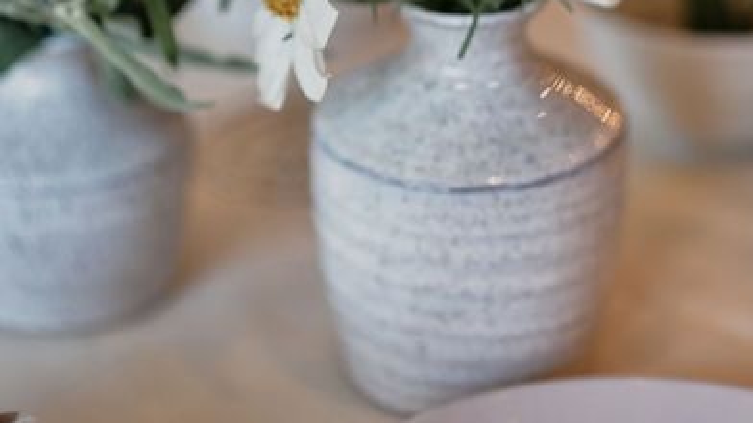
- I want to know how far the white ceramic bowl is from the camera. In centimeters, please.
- About 96.4 cm.
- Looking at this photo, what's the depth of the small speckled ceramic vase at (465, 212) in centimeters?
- About 77.8 cm.
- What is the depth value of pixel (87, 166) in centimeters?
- About 84.2 cm.
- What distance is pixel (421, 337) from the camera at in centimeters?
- About 80.2 cm.
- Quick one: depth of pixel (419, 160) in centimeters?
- About 78.1 cm.
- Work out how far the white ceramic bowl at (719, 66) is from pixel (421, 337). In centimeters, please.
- About 21.4 cm.
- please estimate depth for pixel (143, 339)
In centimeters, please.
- About 87.2 cm.
